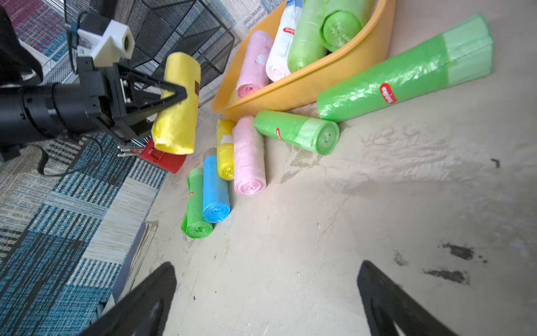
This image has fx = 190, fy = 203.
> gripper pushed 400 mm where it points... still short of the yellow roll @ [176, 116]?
No
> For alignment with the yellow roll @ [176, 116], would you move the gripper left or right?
left
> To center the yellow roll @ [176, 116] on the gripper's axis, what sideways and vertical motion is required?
124 mm left, 30 mm up
